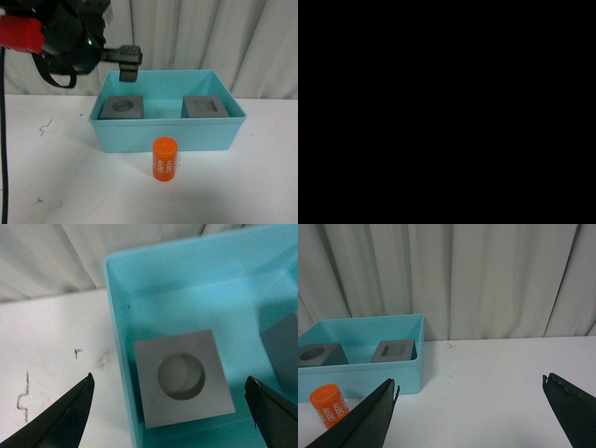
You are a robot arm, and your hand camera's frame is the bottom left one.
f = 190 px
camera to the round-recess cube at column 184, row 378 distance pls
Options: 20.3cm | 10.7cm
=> 20.3cm
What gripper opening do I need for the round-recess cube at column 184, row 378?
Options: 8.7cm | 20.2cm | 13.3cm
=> 8.7cm
